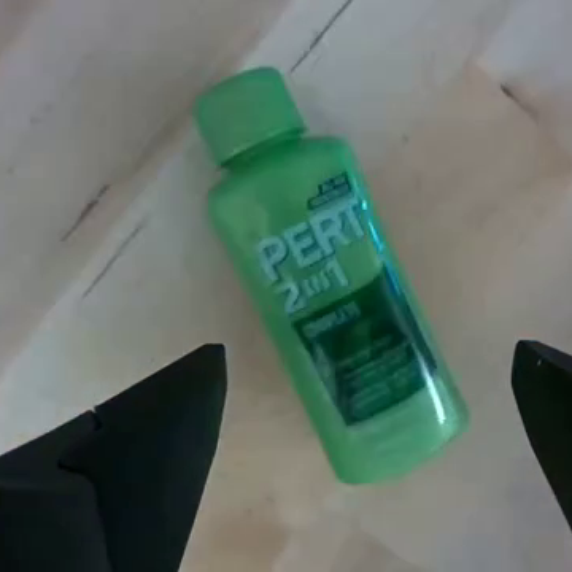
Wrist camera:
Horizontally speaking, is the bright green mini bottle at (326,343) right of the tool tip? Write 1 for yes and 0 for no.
0
